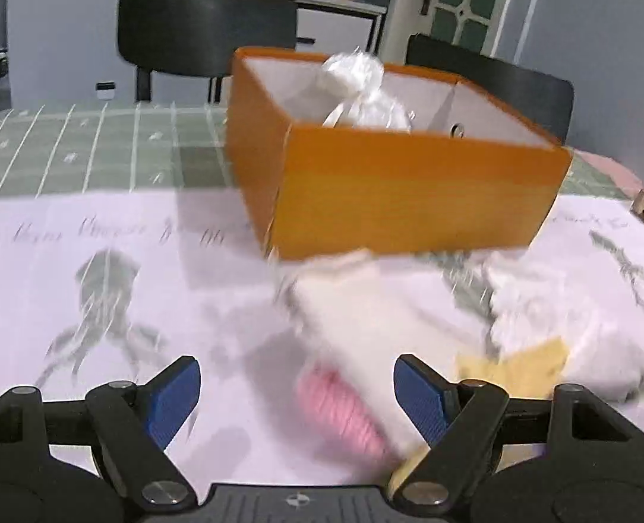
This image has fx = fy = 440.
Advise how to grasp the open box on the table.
Pinch one of its thin upright walls from above, and keep it level so the contents stay inside.

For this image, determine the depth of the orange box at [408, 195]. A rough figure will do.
about 13 in

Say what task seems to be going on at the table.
The gripper seems to be picking up soft items from the table, perhaps to put them in the open box.

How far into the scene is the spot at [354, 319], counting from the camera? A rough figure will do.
about 9 in

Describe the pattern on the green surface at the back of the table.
It has a grid of pale lines across it.

